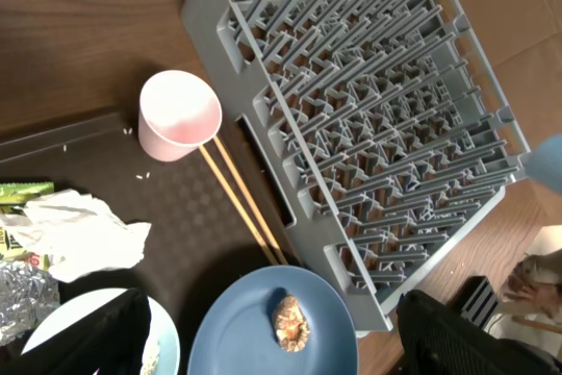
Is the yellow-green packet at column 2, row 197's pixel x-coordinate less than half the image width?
yes

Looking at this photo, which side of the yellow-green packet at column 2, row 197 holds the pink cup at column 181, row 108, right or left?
right

